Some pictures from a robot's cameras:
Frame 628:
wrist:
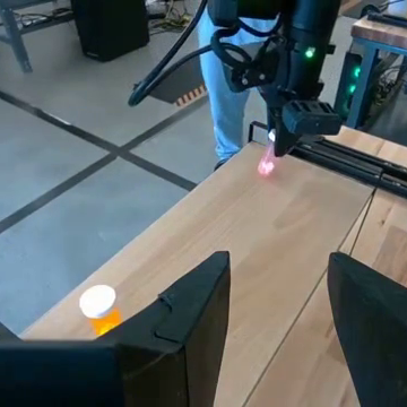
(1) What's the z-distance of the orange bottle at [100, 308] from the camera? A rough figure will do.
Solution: Somewhere near 28 cm.
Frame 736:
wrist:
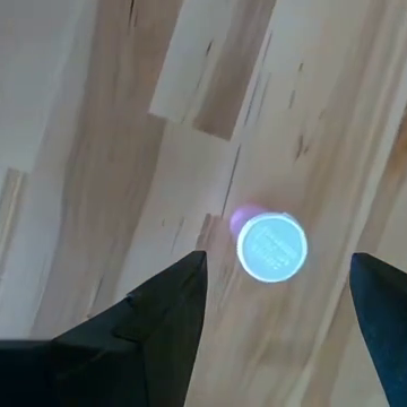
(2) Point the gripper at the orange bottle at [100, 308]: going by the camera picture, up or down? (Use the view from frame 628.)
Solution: Down from the camera's view.
